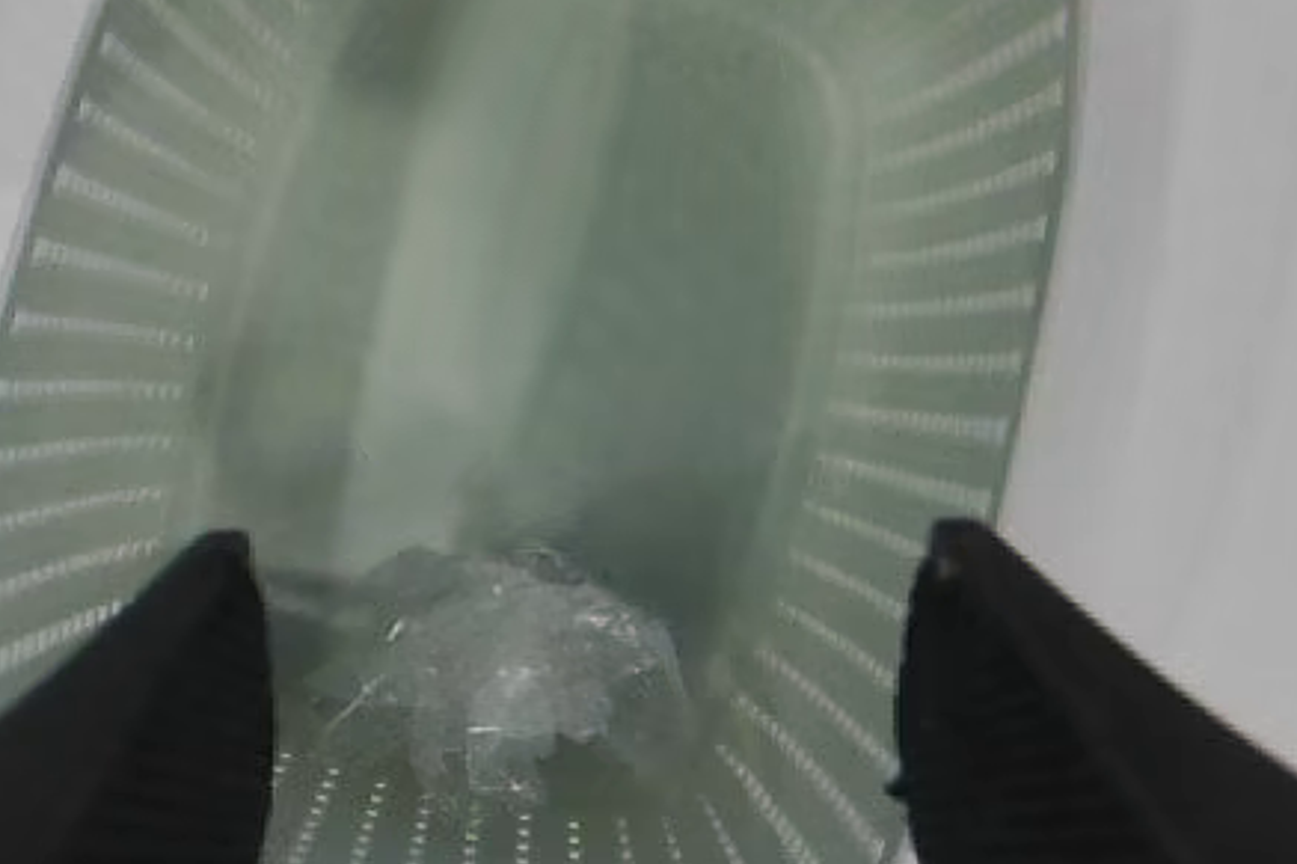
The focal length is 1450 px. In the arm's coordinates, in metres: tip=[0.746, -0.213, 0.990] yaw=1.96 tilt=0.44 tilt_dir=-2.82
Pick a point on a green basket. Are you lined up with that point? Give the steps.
Green basket: at (565, 132)
Where the gripper would land: (532, 388)
Offset right in the picture ~ 0.008 m
Offset up in the picture ~ 0.055 m
Picture right, in the arm's axes = (cos(yaw), sin(yaw)) = (cos(1.96), sin(1.96)) = (-0.379, 0.925)
Picture up, in the arm's axes = (-sin(yaw), cos(yaw)) = (-0.925, -0.379)
Move = offset right * picture right + offset up * picture up = 0.008 * (-0.379, 0.925) + 0.055 * (-0.925, -0.379) = (-0.054, -0.013) m
New position = tip + move = (0.746, -0.213) + (-0.054, -0.013) = (0.692, -0.226) m
Distance to move = sqrt((-0.054)**2 + (-0.013)**2) = 0.056 m
Lined up (within 0.02 m)? 0.056 >= 0.02, so no
